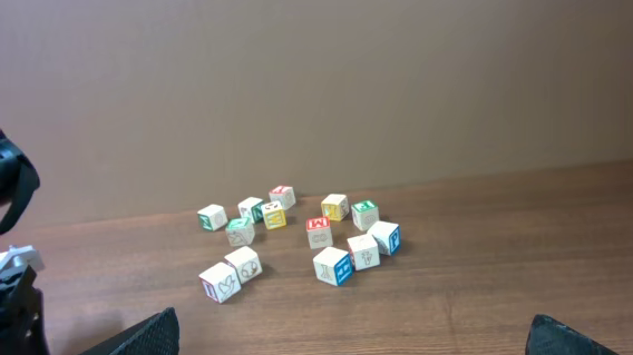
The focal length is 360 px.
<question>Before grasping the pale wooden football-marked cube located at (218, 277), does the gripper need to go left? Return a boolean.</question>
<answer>true</answer>
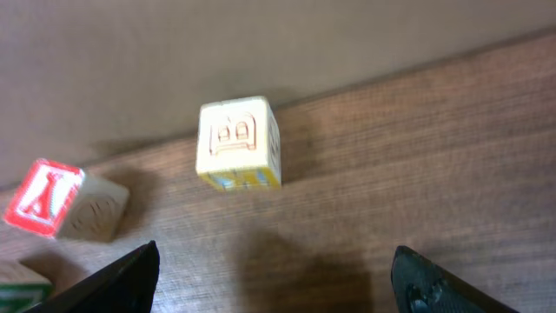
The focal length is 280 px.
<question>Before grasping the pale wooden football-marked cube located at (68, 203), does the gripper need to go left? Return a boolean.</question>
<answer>true</answer>
